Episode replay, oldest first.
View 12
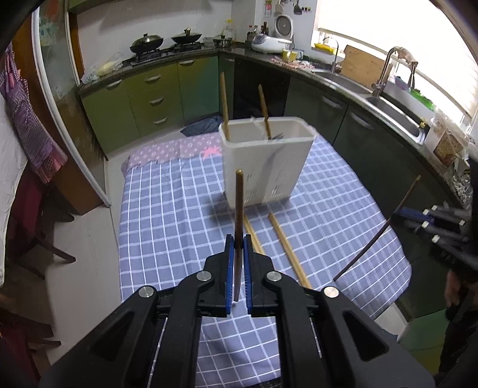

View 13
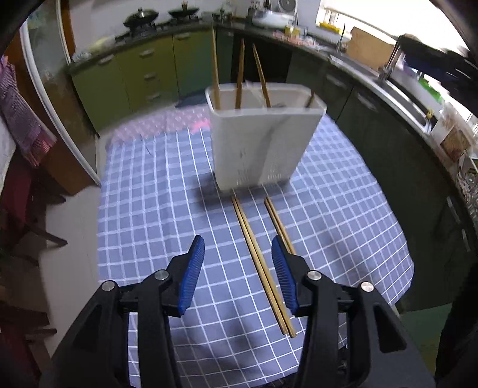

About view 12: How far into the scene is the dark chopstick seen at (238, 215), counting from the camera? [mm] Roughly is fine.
Around 125 mm.
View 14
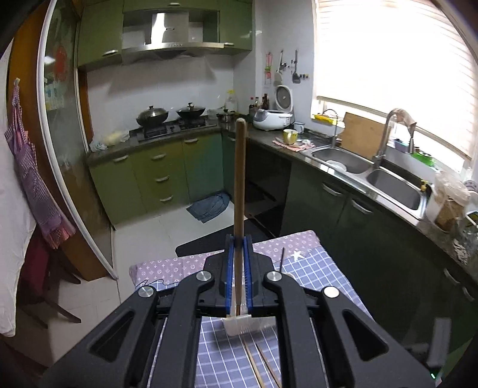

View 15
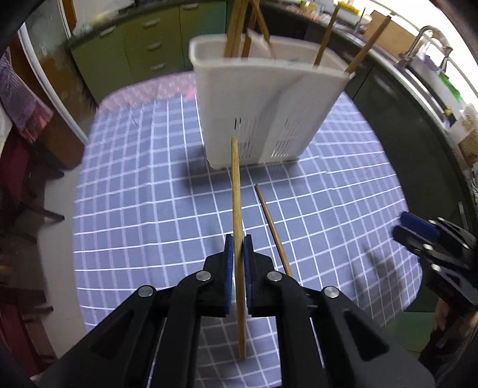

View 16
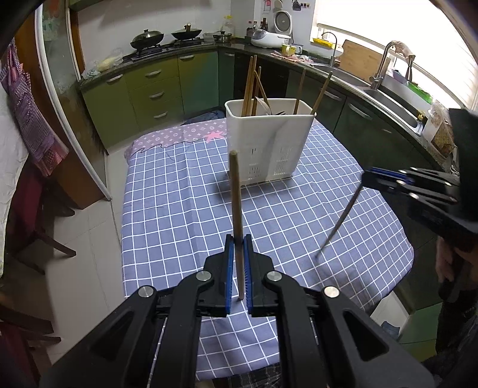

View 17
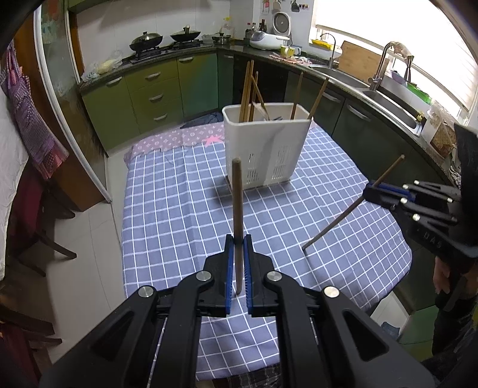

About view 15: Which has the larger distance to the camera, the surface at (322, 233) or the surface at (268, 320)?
The surface at (322, 233).
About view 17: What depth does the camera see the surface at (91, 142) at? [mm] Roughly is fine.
Around 1110 mm.
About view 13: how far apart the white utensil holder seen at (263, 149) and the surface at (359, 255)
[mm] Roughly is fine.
Around 251 mm.
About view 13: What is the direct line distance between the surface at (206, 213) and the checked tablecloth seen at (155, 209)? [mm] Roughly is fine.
Around 87 mm.
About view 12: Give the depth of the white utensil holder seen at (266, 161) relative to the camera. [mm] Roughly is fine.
Around 271 mm.
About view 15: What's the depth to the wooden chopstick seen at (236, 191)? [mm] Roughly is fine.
Around 138 mm.
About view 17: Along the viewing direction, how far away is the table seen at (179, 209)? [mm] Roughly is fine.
Around 344 mm.
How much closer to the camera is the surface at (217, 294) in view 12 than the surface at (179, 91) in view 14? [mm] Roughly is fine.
1682 mm.
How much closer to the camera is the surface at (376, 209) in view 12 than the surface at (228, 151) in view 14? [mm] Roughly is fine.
1326 mm.
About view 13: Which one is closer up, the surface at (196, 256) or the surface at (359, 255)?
The surface at (196, 256).
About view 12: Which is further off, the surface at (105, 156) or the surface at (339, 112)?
The surface at (105, 156).
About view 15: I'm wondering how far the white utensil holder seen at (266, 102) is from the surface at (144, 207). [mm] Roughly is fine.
Around 192 mm.
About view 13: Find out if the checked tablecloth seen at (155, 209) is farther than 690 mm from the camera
No.
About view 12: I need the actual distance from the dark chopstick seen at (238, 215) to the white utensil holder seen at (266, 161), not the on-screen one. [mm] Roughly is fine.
Around 166 mm.
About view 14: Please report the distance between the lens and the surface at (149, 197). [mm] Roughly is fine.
Around 1622 mm.
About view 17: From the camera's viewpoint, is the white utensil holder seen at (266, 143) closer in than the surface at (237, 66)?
Yes.
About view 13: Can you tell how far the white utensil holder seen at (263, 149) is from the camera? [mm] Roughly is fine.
Around 234 mm.
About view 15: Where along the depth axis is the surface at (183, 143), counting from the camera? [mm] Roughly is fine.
Around 261 mm.
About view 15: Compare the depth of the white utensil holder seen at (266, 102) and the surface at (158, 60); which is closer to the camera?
The white utensil holder seen at (266, 102).
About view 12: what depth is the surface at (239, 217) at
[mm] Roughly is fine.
Around 124 mm.
